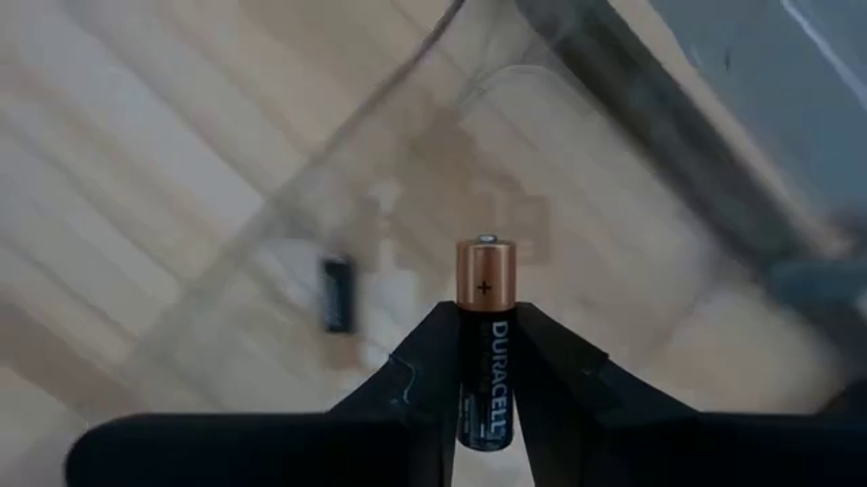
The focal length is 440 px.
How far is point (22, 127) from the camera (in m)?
0.187
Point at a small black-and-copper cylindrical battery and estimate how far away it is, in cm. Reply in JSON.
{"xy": [485, 252], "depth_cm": 9.6}
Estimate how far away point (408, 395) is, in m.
0.062
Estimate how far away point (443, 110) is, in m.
0.186
